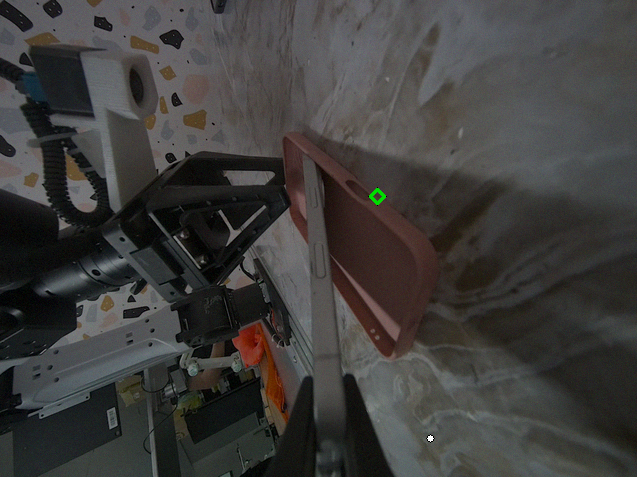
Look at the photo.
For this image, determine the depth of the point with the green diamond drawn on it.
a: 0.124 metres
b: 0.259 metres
a
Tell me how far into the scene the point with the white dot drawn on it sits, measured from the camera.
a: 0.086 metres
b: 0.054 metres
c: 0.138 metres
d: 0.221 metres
c
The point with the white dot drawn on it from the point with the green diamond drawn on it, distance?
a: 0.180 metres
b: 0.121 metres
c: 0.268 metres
b
